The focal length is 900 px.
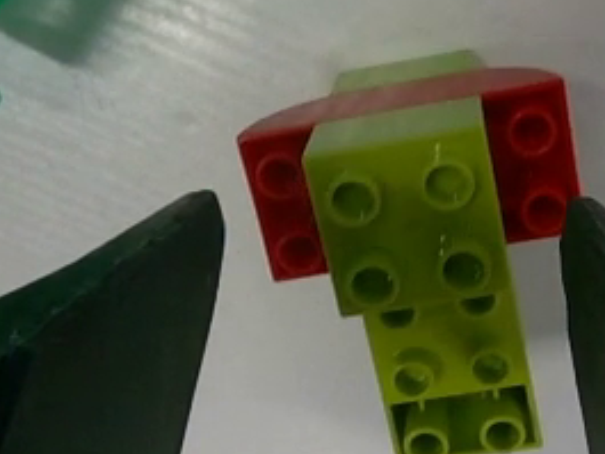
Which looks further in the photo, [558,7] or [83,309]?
[558,7]

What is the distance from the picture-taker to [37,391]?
90mm

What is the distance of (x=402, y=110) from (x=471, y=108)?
0.044ft

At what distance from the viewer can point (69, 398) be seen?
97 mm

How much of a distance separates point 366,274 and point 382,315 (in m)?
0.022

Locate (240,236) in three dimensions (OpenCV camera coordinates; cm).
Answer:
(-1.4, 0.2, 22.3)

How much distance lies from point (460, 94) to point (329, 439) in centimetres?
11.5

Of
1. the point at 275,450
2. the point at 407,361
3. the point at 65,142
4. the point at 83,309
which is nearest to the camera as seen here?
the point at 83,309

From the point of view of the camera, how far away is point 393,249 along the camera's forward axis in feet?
0.509

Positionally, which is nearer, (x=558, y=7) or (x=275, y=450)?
(x=558, y=7)

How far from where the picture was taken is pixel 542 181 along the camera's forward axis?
0.538 feet

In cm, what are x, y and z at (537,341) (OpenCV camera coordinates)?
(5.9, 2.8, 22.4)

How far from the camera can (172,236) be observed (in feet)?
0.429

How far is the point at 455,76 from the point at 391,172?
0.042m

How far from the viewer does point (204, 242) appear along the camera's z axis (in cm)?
15.0

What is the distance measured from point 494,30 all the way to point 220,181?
0.074m

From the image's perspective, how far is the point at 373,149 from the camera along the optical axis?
0.148 m

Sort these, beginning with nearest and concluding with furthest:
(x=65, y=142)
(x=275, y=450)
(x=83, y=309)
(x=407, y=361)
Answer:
1. (x=83, y=309)
2. (x=407, y=361)
3. (x=65, y=142)
4. (x=275, y=450)

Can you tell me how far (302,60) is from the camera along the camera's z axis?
20.3 cm

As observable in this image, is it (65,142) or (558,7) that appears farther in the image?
(65,142)

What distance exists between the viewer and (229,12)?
201mm

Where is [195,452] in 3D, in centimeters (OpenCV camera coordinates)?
(-2.7, 5.8, 25.0)

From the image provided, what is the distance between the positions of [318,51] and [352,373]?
0.084m
